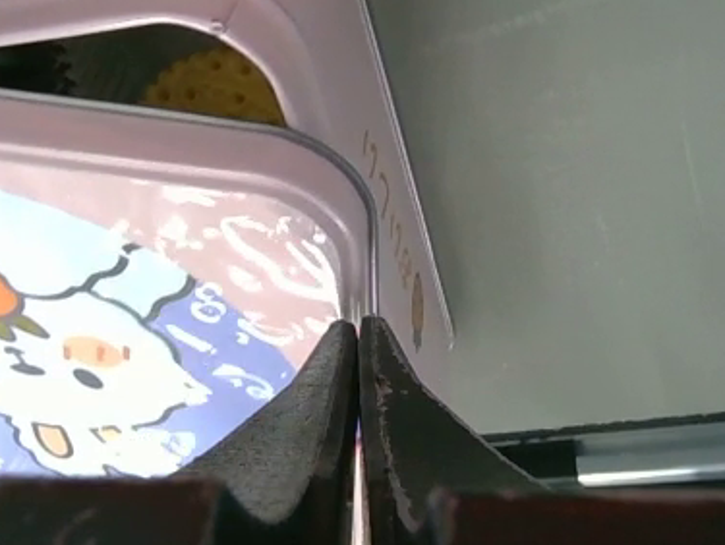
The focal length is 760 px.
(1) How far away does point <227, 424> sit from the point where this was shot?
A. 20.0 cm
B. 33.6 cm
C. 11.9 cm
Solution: A
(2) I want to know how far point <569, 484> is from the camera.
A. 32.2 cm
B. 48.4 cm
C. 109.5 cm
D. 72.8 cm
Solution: A
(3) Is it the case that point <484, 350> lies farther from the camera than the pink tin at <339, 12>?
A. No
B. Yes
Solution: B
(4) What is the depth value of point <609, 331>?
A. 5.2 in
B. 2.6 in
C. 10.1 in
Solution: C
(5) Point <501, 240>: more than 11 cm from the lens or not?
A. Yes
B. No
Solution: A
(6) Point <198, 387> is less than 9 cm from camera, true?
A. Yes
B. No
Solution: B
